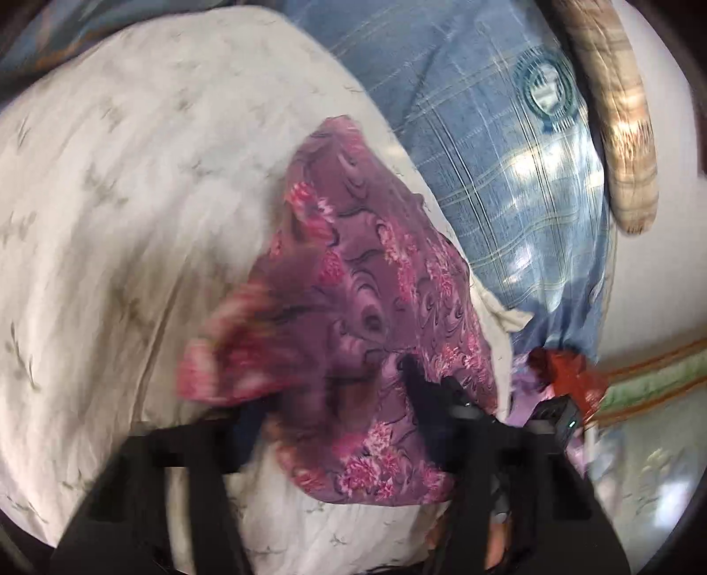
The distance from the camera to point [521, 213] is 42.4 cm.
In terms of distance to the camera, between point [130, 272] and point [548, 155] the larger belongs to point [548, 155].
As the crow flies, point [521, 213] to point [191, 171] is 52.6 cm.
